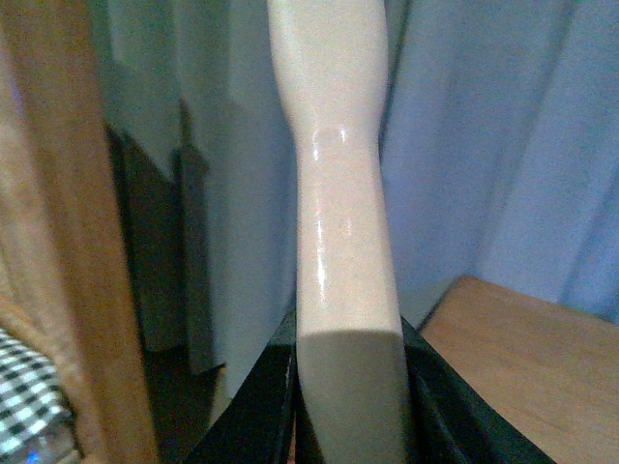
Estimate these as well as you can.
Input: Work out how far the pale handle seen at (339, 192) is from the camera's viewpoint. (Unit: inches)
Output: about 3.6 inches
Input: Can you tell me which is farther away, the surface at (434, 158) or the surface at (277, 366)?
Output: the surface at (434, 158)
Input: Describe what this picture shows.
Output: A long, pale, smooth object stands upright in the centre near black gripper fingers, with bluish curtains, a brown flat surface and a wooden post behind it.
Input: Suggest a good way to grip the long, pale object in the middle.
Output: Gently, around its narrow middle
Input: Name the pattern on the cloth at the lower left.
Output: Dark and white checks
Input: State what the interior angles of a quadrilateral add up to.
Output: The interior angles of a quadrilateral add up to 360 degrees.
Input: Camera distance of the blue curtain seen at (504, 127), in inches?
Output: about 21.8 inches
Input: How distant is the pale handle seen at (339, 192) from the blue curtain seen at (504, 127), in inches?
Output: about 22.0 inches
